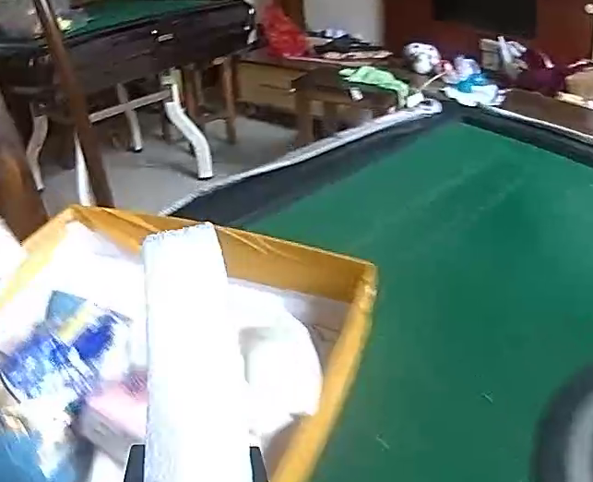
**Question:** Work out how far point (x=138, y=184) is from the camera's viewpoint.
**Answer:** About 92.6in from the camera.

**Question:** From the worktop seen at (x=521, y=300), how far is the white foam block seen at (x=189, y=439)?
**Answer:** Straight line: 14.0in.

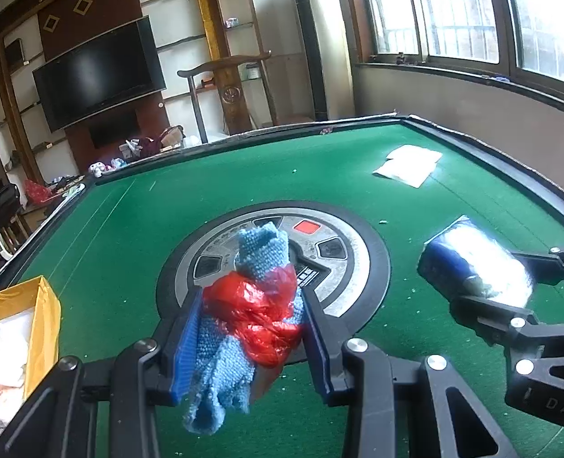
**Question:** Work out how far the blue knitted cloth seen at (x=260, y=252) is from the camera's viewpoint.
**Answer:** About 4.0in from the camera.

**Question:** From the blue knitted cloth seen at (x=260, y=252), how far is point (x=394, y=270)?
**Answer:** Straight line: 7.1in.

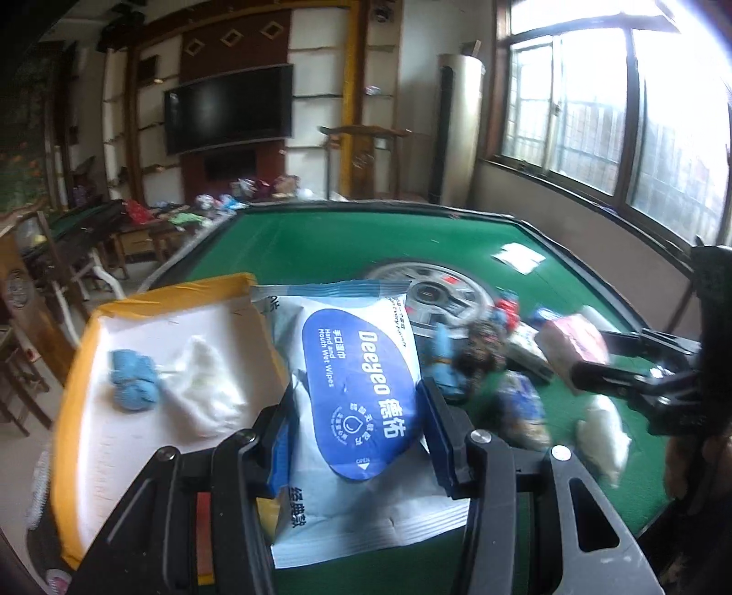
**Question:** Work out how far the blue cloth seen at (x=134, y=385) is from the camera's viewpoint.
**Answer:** About 7.3in from the camera.

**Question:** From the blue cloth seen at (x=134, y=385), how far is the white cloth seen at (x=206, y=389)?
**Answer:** Straight line: 3.0in.

